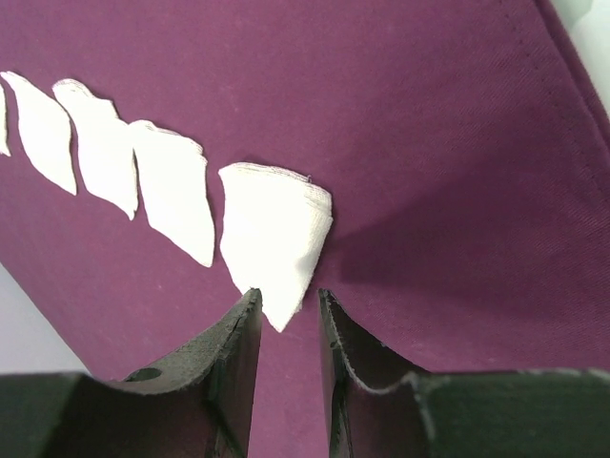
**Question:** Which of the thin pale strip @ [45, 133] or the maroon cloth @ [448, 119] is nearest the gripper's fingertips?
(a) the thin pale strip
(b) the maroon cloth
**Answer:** (b)

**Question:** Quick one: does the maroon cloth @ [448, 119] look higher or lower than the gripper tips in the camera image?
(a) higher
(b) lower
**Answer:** (a)

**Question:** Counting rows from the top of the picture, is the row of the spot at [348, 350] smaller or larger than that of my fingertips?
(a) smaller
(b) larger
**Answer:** (b)

